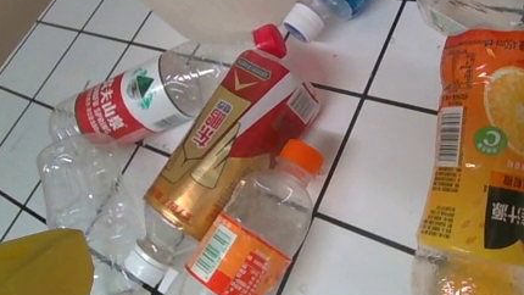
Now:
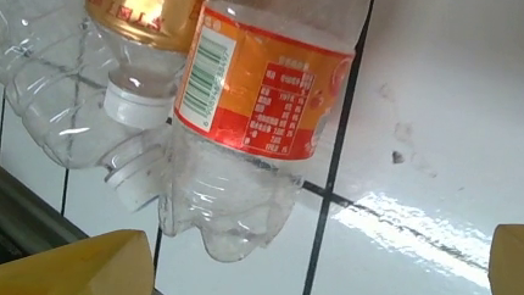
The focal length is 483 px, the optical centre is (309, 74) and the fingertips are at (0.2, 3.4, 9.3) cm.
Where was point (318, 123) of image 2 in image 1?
[264, 294]
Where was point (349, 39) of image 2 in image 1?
[291, 251]
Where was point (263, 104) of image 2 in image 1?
[241, 273]
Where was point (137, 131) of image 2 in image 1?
[131, 287]
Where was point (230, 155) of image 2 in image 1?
out of view
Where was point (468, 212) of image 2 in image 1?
out of view
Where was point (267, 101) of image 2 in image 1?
[243, 272]
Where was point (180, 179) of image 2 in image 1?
out of view
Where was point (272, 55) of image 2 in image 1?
[253, 247]
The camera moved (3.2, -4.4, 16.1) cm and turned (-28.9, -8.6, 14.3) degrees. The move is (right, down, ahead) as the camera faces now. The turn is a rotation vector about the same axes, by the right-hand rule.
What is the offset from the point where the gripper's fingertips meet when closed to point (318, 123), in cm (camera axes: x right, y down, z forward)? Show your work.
In image 1: (264, 294)
Lens distortion: small
Corrected for the turn = (264, 294) rotated by (28.9, 8.6, -14.3) degrees = (360, 34)
Parallax in y = 34 - 123 = -89 px
Pixels from centre = 34 - 74 = -40 px
Depth = (focal length · move down - pixels from centre · move ahead) / parallax = (483 · (-4.4) - (-40) · 16.1) / (-89) = (-2125.2 - (-644)) / (-89) = -1481.2 / (-89) = 16.6 cm
Right of the camera = (x - centre x) · depth / focal length = (318 - 309) · 16.6 / 483 = 0.3 cm
Down from the camera = (y - centre y) · depth / focal length = (123 - 74) · 16.6 / 483 = 1.7 cm
Offset = (right, down, depth) - fingertips = (0.3, 1.7, 16.6) - (0.2, 3.4, 9.3) = (0.1, -1.7, 7.3) cm
Between the fingers? no
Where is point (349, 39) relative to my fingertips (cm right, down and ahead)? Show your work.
In image 1: (291, 251)
Lens distortion: small
Corrected for the turn = (291, 251) rotated by (28.9, 8.6, -14.3) degrees = (376, -8)
Parallax in y = -8 - 39 = -47 px
Pixels from centre = -8 - 74 = -82 px
Depth = (focal length · move down - pixels from centre · move ahead) / parallax = (483 · (-4.4) - (-82) · 16.1) / (-47) = (-2125.2 - (-1320.2)) / (-47) = -805 / (-47) = 17.1 cm
Right of the camera = (x - centre x) · depth / focal length = (349 - 309) · 17.1 / 483 = 1.4 cm
Down from the camera = (y - centre y) · depth / focal length = (39 - 74) · 17.1 / 483 = -1.2 cm
Offset = (right, down, depth) - fingertips = (1.4, -1.2, 17.1) - (0.2, 3.4, 9.3) = (1.2, -4.6, 7.8) cm
Between the fingers? no
